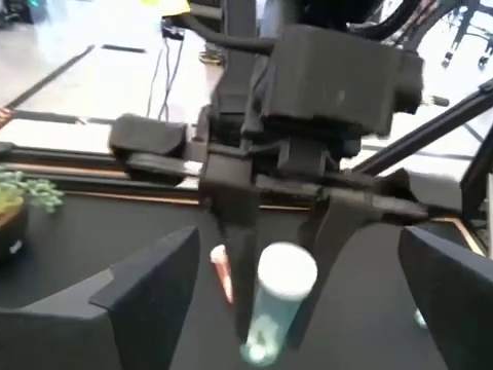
> Would you mind estimating how wide the white cap located at (x=288, y=265) is?
2.7 centimetres
> What's the distance to the white cap located at (x=288, y=265) from the camera position?
15.4 centimetres
